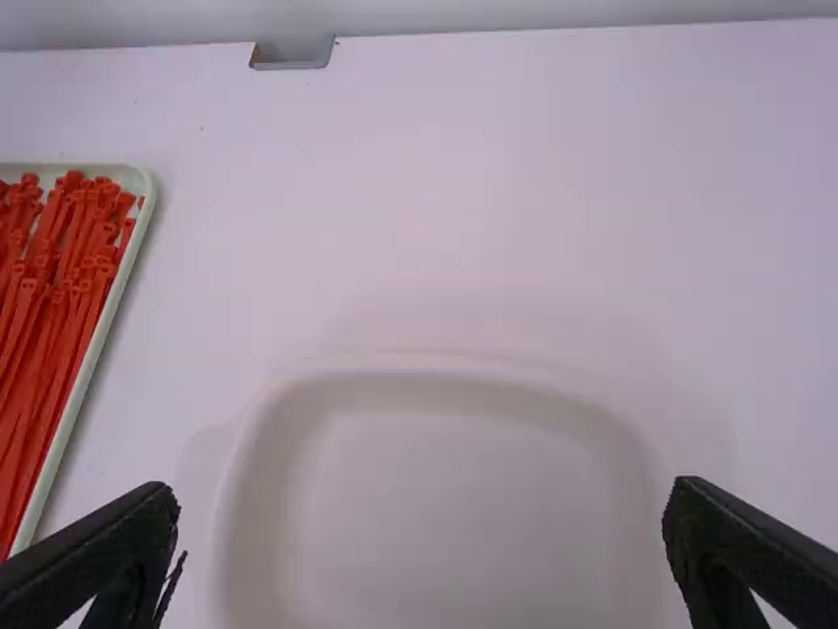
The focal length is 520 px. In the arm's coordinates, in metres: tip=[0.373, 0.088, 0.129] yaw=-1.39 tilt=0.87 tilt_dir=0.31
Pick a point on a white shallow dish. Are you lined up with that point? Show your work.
White shallow dish: at (525, 527)
Going straight down, the gripper lands at: (477, 529)
Gap right in the picture ≈ 0.022 m
Gap up in the picture ≈ 0.000 m
Picture right, in the arm's axes = (cos(yaw), sin(yaw)) = (cos(-1.39), sin(-1.39)) = (0.180, -0.984)
Picture up, in the arm's axes = (-sin(yaw), cos(yaw)) = (0.984, 0.180)
Move = gap right × picture right + gap up × picture up = 0.022 × (0.180, -0.984) + 0.000 × (0.984, 0.180) = (0.004, -0.022) m
New position = tip + move = (0.373, 0.088) + (0.004, -0.022) = (0.377, 0.066) m
Distance to move = √(0.004² + (-0.022)²) = 0.022 m
Lined up (within 0.02 m)? 0.022 ≥ 0.02, so no
